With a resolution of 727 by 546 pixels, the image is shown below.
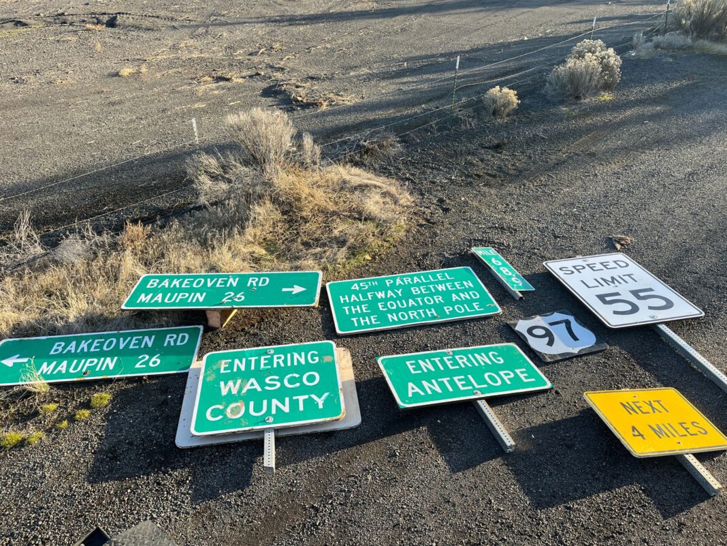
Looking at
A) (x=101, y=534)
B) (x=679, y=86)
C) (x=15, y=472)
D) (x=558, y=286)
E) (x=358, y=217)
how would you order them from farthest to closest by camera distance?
(x=679, y=86), (x=358, y=217), (x=558, y=286), (x=15, y=472), (x=101, y=534)

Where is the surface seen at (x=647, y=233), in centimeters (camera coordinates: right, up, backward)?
(393, 55, -680)

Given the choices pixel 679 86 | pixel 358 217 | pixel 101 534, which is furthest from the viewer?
pixel 679 86

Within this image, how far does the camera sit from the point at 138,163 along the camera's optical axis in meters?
9.99

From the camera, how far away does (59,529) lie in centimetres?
316

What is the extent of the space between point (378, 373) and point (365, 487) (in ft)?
3.87

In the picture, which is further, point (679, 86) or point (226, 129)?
point (679, 86)

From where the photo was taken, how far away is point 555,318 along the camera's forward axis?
5105 millimetres

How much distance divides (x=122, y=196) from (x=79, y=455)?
614 centimetres

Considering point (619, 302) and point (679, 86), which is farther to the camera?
point (679, 86)

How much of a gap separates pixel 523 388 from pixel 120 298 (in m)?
4.23

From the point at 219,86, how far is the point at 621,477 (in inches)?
566

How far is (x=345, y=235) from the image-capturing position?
22.1 ft

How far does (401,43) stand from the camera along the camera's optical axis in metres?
19.0

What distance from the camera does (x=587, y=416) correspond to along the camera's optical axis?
13.1 feet

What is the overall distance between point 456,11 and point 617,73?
47.9 feet

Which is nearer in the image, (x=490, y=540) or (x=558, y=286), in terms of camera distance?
(x=490, y=540)

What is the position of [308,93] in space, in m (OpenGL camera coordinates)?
(-1.55, 5.07, -13.87)

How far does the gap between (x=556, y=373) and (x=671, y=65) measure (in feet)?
44.2

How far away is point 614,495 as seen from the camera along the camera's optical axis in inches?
132

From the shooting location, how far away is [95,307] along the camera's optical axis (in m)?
5.16

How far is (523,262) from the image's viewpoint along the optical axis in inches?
244

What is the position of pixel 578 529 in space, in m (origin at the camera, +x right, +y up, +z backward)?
(1.39, -1.65, -3.16)
